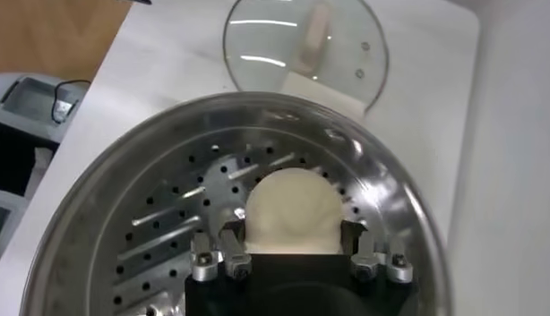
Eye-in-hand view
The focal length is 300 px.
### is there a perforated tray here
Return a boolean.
True

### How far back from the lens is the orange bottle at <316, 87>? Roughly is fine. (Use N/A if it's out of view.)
N/A

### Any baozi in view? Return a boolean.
True

